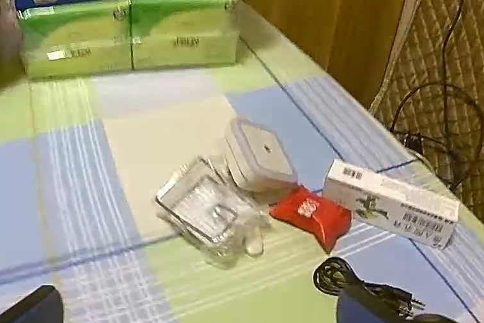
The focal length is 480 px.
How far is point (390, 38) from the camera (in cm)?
103.8
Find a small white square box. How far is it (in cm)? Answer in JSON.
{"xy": [257, 157], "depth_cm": 39.9}
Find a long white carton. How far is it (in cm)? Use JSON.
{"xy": [392, 205], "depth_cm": 39.3}
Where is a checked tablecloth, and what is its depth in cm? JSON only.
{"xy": [107, 178], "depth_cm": 44.5}
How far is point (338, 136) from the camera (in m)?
0.507
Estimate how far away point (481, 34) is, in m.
0.748
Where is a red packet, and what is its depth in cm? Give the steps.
Position in the image: (310, 214)
Edges: (284, 197), (344, 235)
Apparent span = √((344 − 284)² + (235 − 197)²) = 71 px
Real span ≈ 6.2 cm
Distance from the camera = focal length × real span ÷ apparent span = 480 × 6.2 ÷ 71 = 41.9 cm
